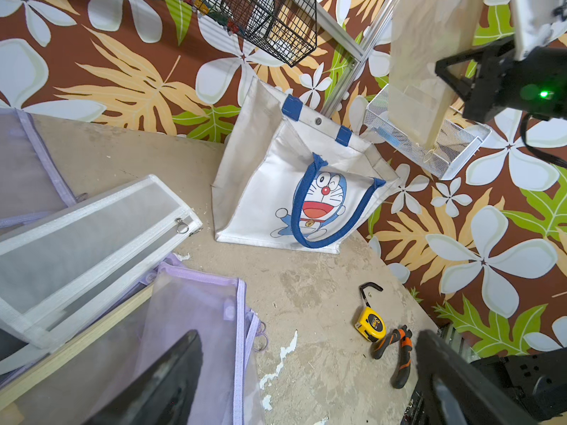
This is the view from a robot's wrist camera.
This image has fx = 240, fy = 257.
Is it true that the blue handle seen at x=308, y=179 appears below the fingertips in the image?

no

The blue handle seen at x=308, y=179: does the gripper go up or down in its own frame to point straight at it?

down

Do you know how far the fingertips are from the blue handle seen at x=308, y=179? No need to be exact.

28 cm

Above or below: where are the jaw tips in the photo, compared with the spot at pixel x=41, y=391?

above

